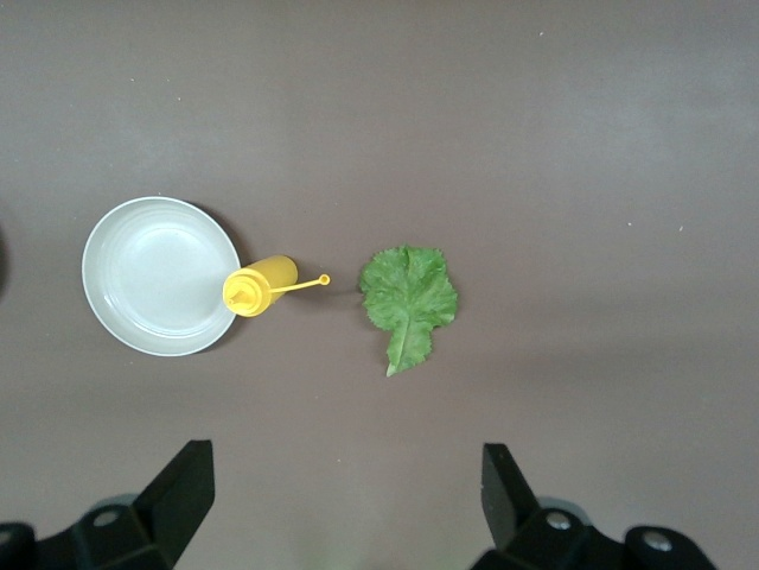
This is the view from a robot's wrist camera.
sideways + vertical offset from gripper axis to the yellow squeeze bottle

0.102 m to the left and 0.031 m up

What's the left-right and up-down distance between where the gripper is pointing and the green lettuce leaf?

0.048 m to the right and 0.004 m up

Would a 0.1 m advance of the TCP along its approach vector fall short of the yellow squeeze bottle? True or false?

True

